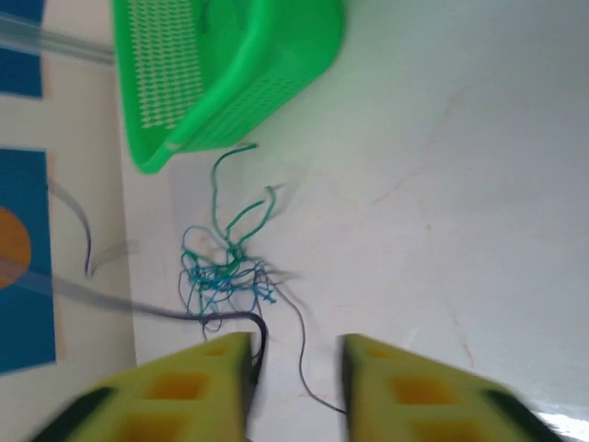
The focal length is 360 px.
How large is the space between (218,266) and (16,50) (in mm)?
681

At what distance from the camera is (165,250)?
57.3cm

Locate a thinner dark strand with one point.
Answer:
(301, 354)

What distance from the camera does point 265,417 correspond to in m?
0.364

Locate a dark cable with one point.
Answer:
(260, 336)

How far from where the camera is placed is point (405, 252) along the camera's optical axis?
0.235m

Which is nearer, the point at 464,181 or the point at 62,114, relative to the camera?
the point at 464,181

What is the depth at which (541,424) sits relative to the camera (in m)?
0.056

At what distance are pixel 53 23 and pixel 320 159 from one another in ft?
2.437

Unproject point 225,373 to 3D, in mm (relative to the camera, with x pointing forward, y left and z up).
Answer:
(70, 13, -29)

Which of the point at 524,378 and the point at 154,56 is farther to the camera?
the point at 154,56

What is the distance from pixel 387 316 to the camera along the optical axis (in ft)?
0.809

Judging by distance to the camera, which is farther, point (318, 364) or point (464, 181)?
point (318, 364)

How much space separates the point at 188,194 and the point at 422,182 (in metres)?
0.353

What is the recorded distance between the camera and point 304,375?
0.317 metres

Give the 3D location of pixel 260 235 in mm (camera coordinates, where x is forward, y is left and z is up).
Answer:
(363, 32, -14)

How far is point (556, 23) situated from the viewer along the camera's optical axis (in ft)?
0.553

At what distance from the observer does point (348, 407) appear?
8.6cm

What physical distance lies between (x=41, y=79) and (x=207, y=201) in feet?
1.869
